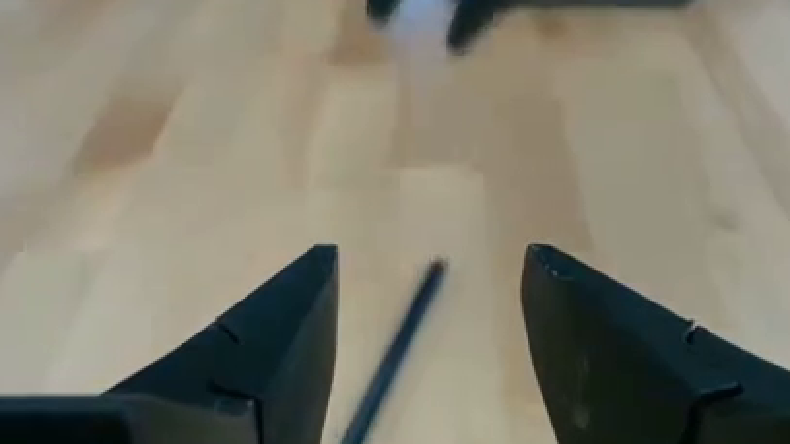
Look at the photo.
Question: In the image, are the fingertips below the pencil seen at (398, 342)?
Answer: no

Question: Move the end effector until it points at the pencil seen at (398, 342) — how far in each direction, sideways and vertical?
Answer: 0.1 centimetres left and 9.9 centimetres down

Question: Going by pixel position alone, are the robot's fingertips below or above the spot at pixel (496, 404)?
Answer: above

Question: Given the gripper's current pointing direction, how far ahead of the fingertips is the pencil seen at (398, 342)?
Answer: ~12.5 centimetres

